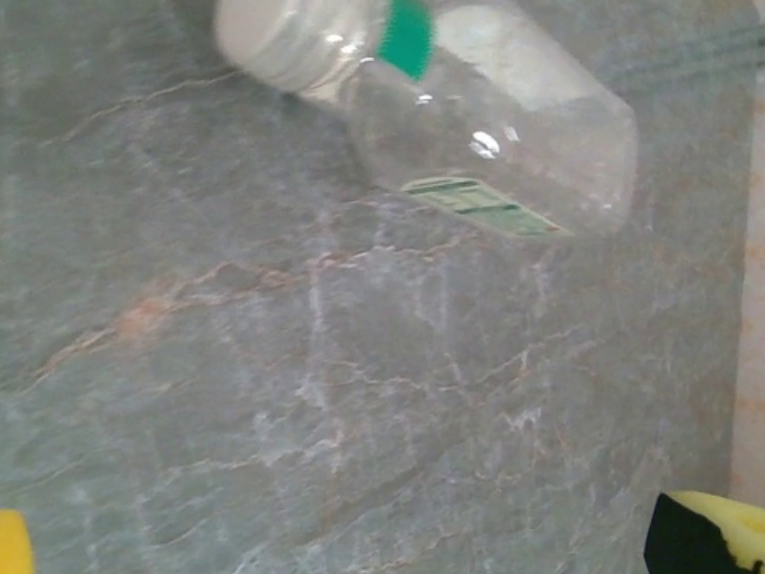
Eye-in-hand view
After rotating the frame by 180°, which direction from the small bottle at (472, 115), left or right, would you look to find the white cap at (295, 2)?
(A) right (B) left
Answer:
(A)
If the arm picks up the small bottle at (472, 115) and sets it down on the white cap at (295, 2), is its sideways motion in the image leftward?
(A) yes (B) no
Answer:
(A)
